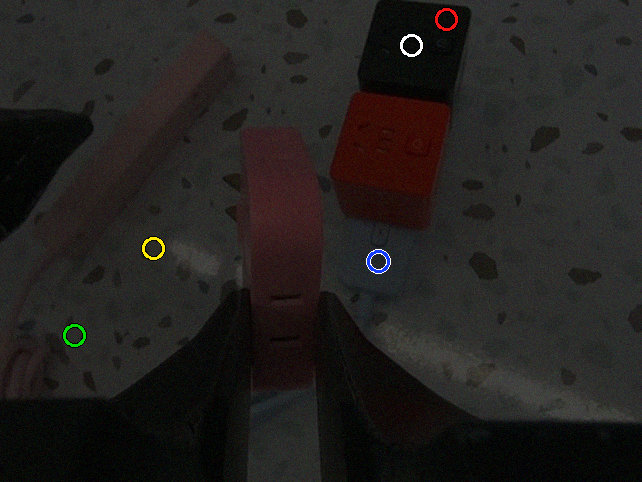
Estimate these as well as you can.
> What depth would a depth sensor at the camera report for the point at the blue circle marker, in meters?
0.370 m.
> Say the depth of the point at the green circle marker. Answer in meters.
0.417 m.
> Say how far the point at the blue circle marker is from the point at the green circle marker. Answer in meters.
0.235 m.
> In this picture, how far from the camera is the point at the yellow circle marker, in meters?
0.428 m.
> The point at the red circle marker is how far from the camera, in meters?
0.346 m.
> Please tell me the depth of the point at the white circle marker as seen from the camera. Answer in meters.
0.345 m.
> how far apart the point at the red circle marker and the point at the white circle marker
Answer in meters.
0.026 m.
